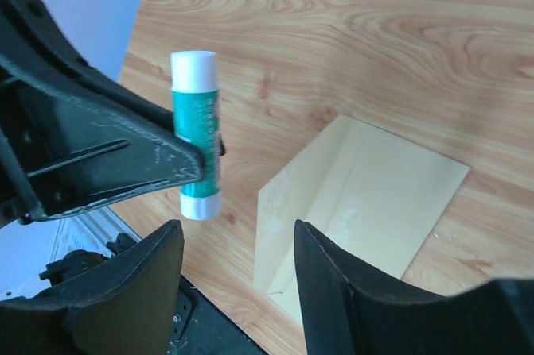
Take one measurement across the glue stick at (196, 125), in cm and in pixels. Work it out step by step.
Actual size ≈ 7.4 cm
Opposite edges: (192, 51), (202, 220)
Size in the image = √((202 - 192)² + (220 - 51)²) = 169 px
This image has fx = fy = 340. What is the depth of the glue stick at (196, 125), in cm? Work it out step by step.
Distance = focal length · actual size / size in the image = 340 · 7.4 / 169 = 14.9 cm
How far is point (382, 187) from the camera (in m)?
0.326
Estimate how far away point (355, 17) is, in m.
0.350
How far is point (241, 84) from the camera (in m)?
0.439
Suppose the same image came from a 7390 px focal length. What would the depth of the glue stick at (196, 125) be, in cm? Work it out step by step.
Distance = focal length · actual size / size in the image = 7390 · 7.4 / 169 = 323.6 cm
